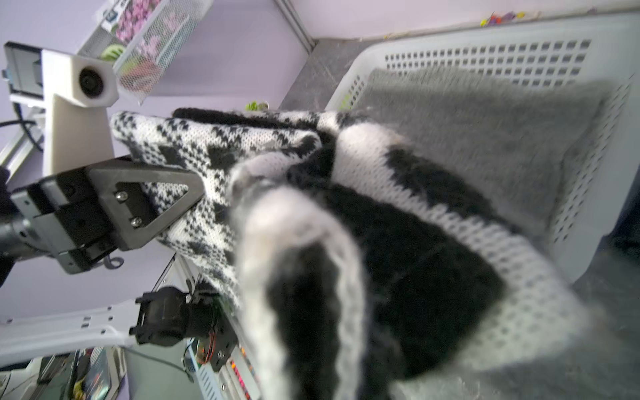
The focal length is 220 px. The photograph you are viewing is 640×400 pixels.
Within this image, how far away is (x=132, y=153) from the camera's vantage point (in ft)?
0.541

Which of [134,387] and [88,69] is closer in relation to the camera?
[88,69]

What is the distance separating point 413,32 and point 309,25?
33.9 centimetres

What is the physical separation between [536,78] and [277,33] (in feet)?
2.181

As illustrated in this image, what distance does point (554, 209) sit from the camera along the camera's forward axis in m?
0.224

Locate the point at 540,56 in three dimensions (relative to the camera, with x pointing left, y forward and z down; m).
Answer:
(-0.258, 0.260, -0.153)

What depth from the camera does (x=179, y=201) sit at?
16.0 cm

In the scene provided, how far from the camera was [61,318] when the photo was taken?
0.358 m

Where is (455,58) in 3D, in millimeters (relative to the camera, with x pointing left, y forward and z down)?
(-189, 311, -179)

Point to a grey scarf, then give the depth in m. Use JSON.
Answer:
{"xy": [467, 121], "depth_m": 0.298}

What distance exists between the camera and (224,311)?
0.488m

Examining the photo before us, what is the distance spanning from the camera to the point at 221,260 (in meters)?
0.170

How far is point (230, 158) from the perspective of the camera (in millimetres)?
135

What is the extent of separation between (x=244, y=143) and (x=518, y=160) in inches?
11.61

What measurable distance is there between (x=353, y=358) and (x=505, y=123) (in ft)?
1.085

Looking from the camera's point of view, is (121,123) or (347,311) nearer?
(347,311)

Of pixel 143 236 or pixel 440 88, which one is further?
pixel 440 88

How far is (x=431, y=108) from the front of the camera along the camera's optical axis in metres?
0.332

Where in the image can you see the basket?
(450, 38)
